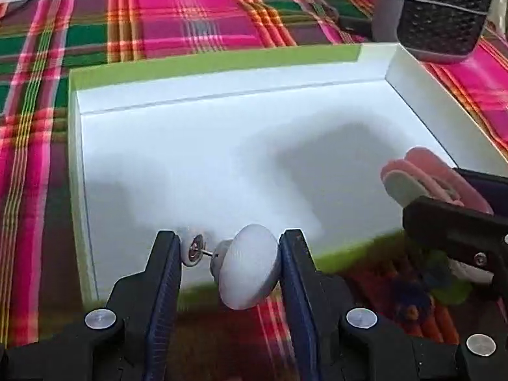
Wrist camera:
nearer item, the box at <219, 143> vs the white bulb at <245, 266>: white bulb
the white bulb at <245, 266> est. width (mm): 21
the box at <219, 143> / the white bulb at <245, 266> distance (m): 0.14
